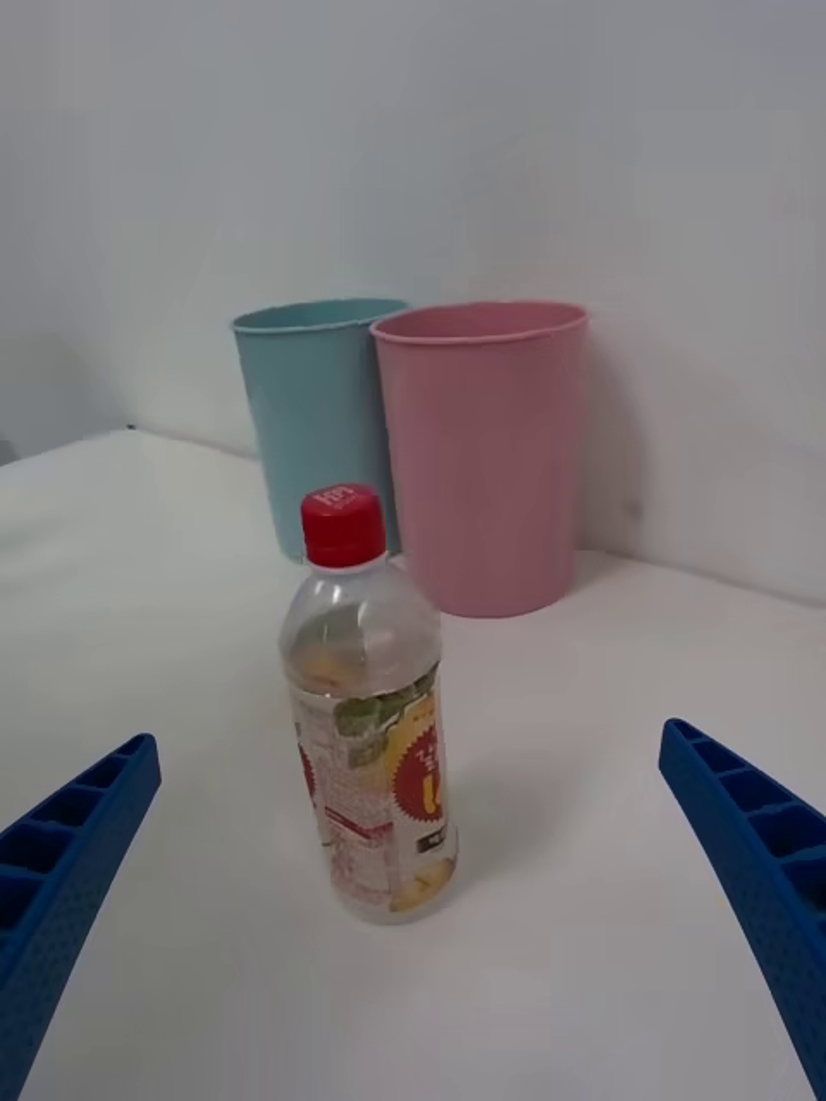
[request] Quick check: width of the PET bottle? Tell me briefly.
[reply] About 6.1 centimeters across.
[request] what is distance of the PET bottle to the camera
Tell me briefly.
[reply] Maybe 26.4 centimeters.
